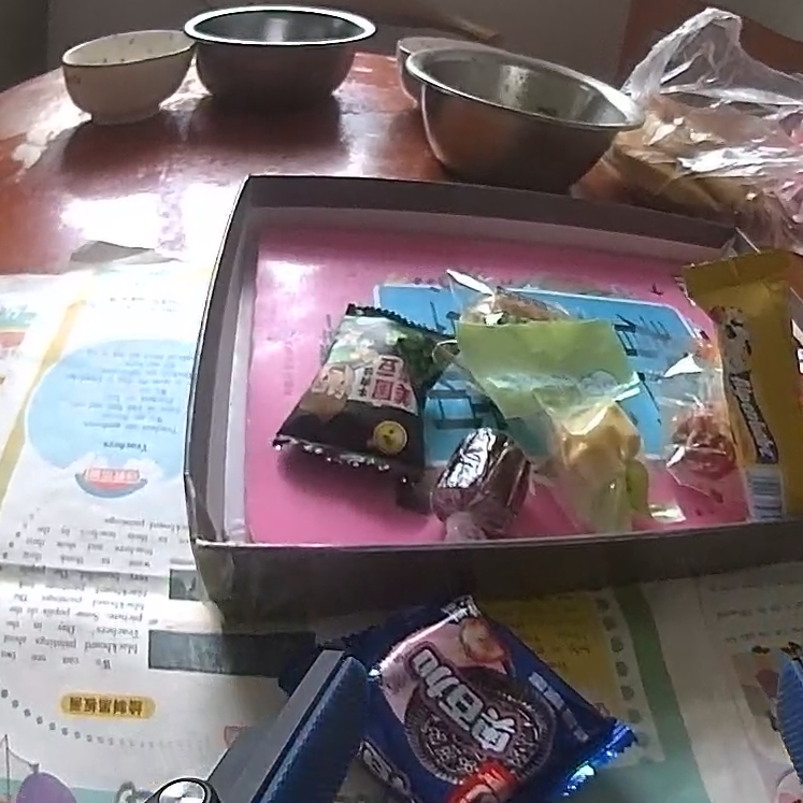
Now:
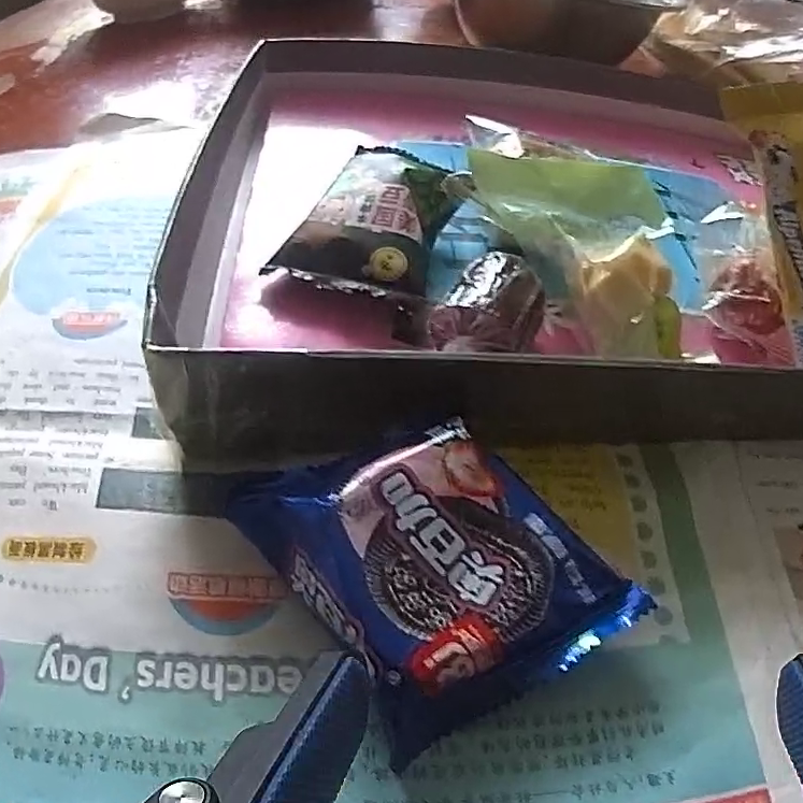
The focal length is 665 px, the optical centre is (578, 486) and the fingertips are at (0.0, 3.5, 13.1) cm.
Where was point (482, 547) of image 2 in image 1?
[496, 705]
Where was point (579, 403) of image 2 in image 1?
[565, 565]
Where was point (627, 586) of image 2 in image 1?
[612, 724]
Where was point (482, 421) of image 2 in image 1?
[486, 588]
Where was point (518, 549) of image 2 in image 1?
[525, 704]
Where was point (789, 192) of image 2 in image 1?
[744, 363]
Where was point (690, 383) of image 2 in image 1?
[658, 543]
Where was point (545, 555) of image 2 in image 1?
[547, 707]
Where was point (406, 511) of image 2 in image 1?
[434, 681]
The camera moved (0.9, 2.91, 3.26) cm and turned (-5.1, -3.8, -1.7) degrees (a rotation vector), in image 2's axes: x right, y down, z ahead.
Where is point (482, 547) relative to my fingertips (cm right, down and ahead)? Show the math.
Same point in image 1: (496, 705)
Lens distortion: too large to triangulate
Estimated depth: about 14.5 cm
Right of the camera = (x - centre x) * depth / focal length = (482 - 578) * 14.5 / 665 = -2.1 cm
Down from the camera = (y - centre y) * depth / focal length = (547 - 486) * 14.5 / 665 = 1.3 cm
From the fingertips = (right, down, depth) - fingertips = (-2.1, 1.3, 14.5) - (0.0, 3.5, 13.1) = (-2.1, -2.2, 1.4) cm
Between the fingers? no
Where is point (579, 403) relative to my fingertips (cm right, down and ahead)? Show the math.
Same point in image 1: (565, 565)
Lens distortion: small
Corrected for the turn = (565, 565) rotated by (5.1, 3.8, 1.7) degrees = (608, 506)
Disparity in y = 506 - 403 = 103 px
Pixels from centre = 506 - 486 = 20 px
Depth = (focal length * move down - pixels from centre * move ahead) / disparity = (665 * 2.91 - 20 * 3.26) / 103 = (1935.15 - 65.2) / 103 = 1869.95 / 103 = 18.2 cm
Right of the camera = (x - centre x) * depth / focal length = (579 - 578) * 18.2 / 665 = 0.0 cm
Down from the camera = (y - centre y) * depth / focal length = (403 - 486) * 18.2 / 665 = -2.3 cm
From the fingertips = (right, down, depth) - fingertips = (0.0, -2.3, 18.2) - (0.0, 3.5, 13.1) = (0.0, -5.8, 5.1) cm
Between the fingers? no
